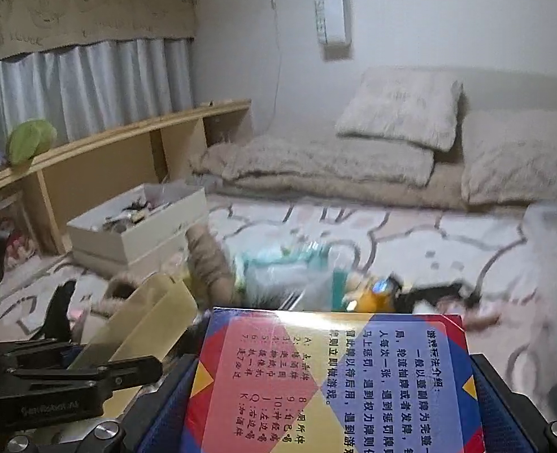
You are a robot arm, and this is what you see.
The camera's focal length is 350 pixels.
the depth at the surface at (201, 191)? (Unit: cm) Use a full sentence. The camera's distance to the surface at (201, 191) comes out to 91.7 centimetres.
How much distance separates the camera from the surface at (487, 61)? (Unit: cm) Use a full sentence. From the lens, the surface at (487, 61) is about 100.1 centimetres away.
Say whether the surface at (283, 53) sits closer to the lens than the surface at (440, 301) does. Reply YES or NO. NO
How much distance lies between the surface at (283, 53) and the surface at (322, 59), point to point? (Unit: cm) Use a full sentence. As the crow flies, the surface at (283, 53) to the surface at (322, 59) is 18.4 centimetres.
